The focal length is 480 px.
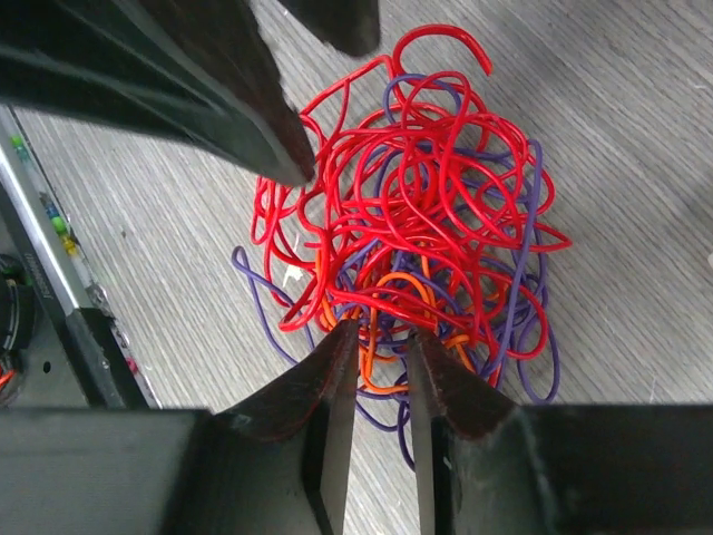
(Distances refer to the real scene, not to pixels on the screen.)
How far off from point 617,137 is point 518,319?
71 millimetres

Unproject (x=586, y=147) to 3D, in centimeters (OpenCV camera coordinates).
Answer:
(8.1, -4.2, 16.4)

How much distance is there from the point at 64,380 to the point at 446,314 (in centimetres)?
20.7

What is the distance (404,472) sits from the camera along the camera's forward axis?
0.182m

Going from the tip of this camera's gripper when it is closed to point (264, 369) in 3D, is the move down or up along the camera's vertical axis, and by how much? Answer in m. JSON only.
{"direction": "down", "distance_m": 0.025}

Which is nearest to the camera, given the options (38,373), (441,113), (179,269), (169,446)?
(169,446)

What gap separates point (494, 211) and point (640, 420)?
144 millimetres

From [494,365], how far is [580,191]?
2.71 inches

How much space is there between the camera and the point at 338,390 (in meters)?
0.095

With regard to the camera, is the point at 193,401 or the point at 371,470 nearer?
the point at 371,470

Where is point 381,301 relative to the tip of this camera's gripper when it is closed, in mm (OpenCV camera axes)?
(1, -9, 2)

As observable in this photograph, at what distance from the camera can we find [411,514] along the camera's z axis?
0.180 metres

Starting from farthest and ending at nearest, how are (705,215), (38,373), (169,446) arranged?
(38,373)
(705,215)
(169,446)

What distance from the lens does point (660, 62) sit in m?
0.156

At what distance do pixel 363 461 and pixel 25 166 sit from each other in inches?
10.65

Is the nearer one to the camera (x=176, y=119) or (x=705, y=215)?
(x=176, y=119)

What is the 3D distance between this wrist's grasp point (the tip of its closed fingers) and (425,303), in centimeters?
1.8

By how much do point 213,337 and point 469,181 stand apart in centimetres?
13.6

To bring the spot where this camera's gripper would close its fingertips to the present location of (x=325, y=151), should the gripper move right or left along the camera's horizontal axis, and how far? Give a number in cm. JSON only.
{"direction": "left", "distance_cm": 1.9}

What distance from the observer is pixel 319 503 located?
0.069m

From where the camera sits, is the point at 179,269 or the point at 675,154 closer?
the point at 675,154

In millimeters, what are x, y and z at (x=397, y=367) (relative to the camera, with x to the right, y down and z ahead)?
(16, 38, 184)

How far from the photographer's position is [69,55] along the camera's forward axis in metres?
0.086

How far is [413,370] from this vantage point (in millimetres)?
115

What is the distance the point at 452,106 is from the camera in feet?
0.604

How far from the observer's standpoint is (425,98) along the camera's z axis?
0.189 meters

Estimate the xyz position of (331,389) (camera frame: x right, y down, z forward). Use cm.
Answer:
(-0.4, 2.3, 9.1)
